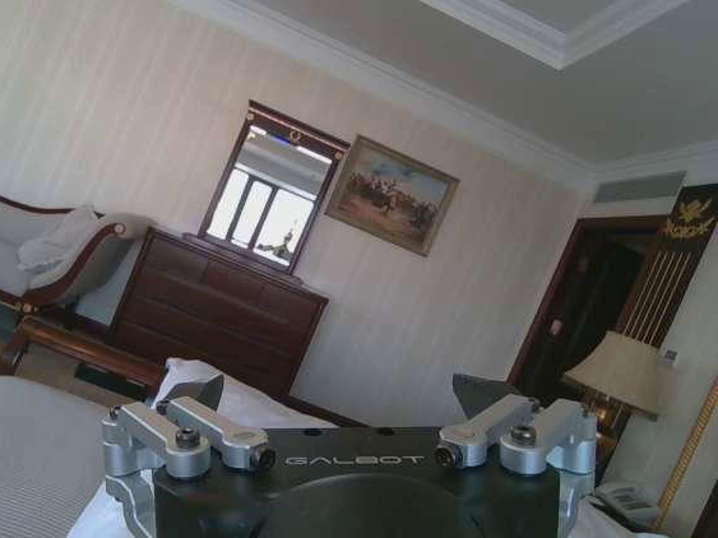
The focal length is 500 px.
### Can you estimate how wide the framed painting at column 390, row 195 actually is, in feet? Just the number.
2.6

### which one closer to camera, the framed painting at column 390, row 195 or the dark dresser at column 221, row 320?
dark dresser

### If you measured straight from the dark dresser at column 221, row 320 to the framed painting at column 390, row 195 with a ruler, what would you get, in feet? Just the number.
4.8

